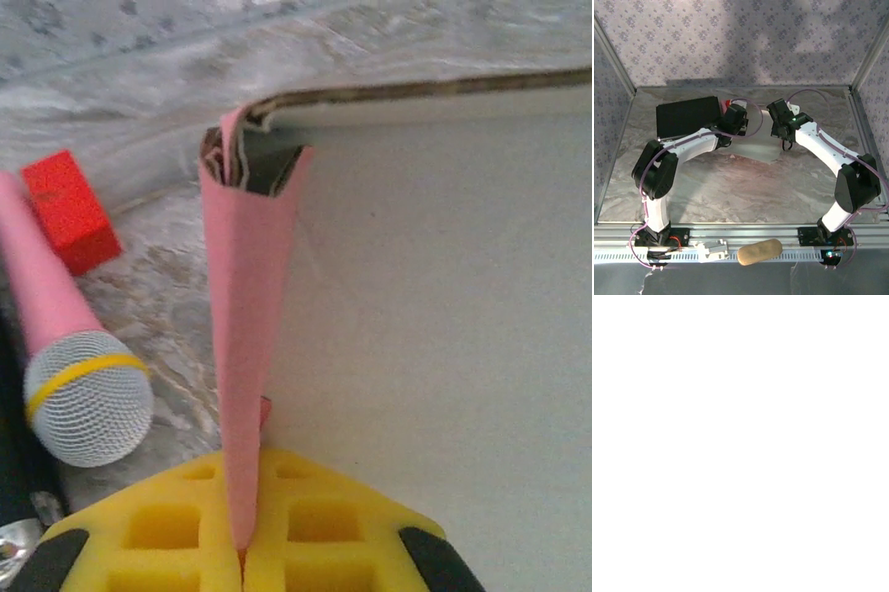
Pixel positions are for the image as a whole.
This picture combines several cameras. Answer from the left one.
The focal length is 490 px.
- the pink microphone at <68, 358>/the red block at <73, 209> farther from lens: the red block
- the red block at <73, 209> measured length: 0.065 m
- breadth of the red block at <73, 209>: 0.031 m
